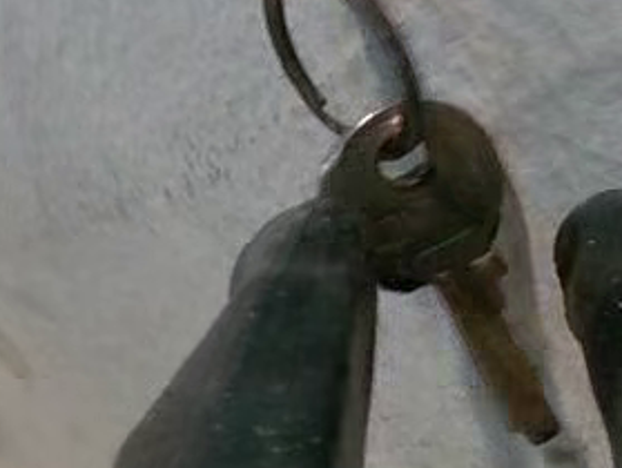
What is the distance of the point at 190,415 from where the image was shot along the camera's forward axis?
0.068 meters

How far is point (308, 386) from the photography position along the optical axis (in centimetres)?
6.9

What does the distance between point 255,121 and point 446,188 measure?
37 millimetres

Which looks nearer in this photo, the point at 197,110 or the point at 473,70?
the point at 473,70

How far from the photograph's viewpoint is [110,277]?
225 millimetres

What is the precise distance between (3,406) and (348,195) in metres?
0.298

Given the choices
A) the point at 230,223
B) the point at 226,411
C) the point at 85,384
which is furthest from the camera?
the point at 85,384

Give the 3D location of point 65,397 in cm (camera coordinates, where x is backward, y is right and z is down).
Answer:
(-31.0, -7.9, 5.3)

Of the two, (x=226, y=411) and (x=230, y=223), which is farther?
(x=230, y=223)

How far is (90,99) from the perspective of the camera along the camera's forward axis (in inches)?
7.09

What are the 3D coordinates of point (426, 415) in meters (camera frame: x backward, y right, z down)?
(-0.156, 0.020, 0.032)

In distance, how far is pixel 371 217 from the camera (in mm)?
120

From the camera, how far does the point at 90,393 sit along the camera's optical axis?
29.0 centimetres

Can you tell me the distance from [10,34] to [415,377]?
10.9 cm

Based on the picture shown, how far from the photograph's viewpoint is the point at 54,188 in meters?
0.219

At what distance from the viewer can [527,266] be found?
4.74 inches

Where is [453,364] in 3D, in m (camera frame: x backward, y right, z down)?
(-0.140, 0.023, 0.020)

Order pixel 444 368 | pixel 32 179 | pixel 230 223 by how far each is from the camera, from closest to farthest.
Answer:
1. pixel 444 368
2. pixel 230 223
3. pixel 32 179

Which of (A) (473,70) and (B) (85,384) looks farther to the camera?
(B) (85,384)

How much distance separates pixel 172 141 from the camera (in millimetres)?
166

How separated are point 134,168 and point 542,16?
107 mm

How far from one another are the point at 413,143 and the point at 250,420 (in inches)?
2.44

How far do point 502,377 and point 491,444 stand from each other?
0.027m
